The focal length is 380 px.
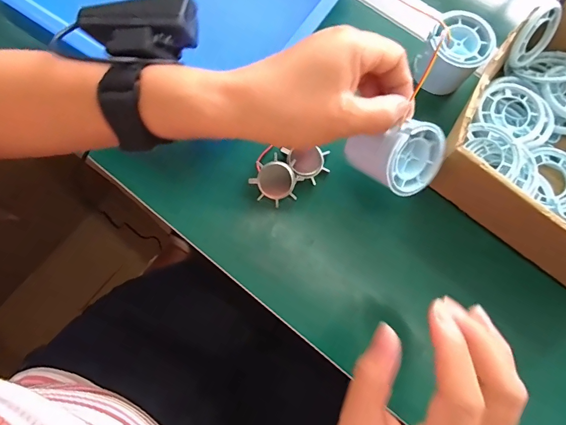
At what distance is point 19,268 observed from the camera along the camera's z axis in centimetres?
89.3

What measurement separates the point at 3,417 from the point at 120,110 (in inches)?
6.61

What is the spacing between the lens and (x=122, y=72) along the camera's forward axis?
21.8 centimetres

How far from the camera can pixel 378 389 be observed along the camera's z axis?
0.224 m

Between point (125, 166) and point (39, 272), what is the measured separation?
2.796 ft

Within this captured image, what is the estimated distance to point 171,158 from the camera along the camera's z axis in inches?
13.86

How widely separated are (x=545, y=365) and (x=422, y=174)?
0.282 metres

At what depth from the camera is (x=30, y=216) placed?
828 mm

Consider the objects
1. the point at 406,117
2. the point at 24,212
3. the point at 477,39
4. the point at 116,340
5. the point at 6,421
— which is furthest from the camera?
the point at 24,212

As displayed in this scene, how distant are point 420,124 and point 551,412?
33.6 centimetres

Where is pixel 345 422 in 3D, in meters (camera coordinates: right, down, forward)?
(0.037, 0.121, 0.233)

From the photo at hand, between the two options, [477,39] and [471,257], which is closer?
[477,39]

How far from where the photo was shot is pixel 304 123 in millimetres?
217

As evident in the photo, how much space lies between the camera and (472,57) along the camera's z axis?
31.4 centimetres

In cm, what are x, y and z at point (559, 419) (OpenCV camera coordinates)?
(26.7, 19.7, 38.6)

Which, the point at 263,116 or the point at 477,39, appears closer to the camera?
the point at 263,116

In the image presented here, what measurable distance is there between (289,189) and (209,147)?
0.090 metres

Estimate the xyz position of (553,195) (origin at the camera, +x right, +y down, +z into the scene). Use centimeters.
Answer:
(23.5, -1.7, 33.0)

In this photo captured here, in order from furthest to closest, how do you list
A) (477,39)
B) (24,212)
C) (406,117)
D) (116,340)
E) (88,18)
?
(24,212)
(116,340)
(477,39)
(406,117)
(88,18)

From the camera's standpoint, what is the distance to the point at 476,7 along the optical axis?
38.5 centimetres

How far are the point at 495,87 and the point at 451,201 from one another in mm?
110

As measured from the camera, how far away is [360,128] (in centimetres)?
22.6

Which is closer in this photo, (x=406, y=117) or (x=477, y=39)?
(x=406, y=117)
